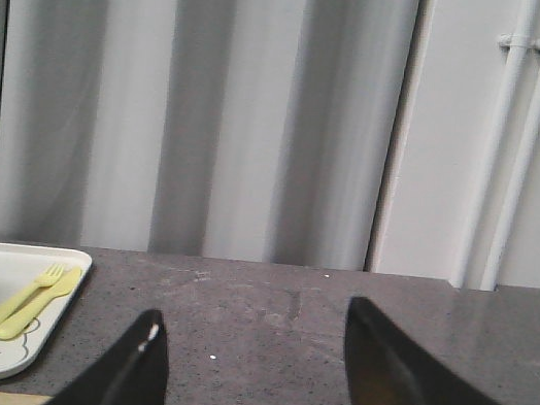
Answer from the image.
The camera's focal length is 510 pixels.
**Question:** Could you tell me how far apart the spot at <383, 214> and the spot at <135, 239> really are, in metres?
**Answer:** Close to 0.372 metres.

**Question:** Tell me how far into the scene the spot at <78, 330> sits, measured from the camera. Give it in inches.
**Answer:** 20.4 inches.

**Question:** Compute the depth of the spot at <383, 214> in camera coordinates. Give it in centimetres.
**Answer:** 75.5 centimetres.

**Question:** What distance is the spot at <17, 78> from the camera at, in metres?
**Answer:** Somewhere near 0.655 metres.

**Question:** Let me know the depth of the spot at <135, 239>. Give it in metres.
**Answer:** The spot at <135, 239> sits about 0.757 metres away.

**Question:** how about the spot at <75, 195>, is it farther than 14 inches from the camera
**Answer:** Yes

